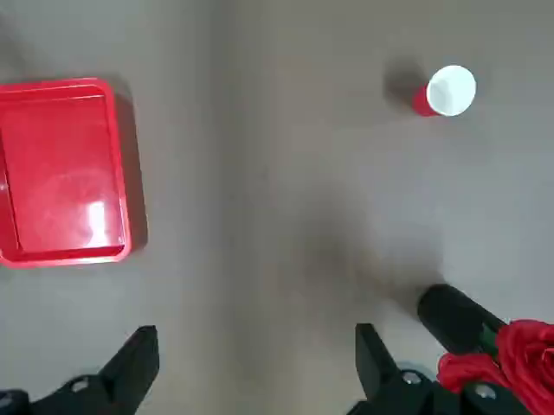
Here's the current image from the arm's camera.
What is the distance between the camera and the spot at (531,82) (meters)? The spot at (531,82) sits 0.591 meters from the camera.
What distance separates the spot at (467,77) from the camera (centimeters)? The depth of the spot at (467,77) is 49.9 centimeters.
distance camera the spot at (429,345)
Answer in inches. Measured from the camera, the spot at (429,345) is 25.7 inches away.
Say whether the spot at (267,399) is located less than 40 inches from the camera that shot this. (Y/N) Y
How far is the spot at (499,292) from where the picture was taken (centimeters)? The distance from the camera to the spot at (499,292) is 63.7 centimeters.
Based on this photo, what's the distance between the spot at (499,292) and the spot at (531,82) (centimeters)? The estimated distance from the spot at (531,82) to the spot at (499,292) is 39.0 centimeters.
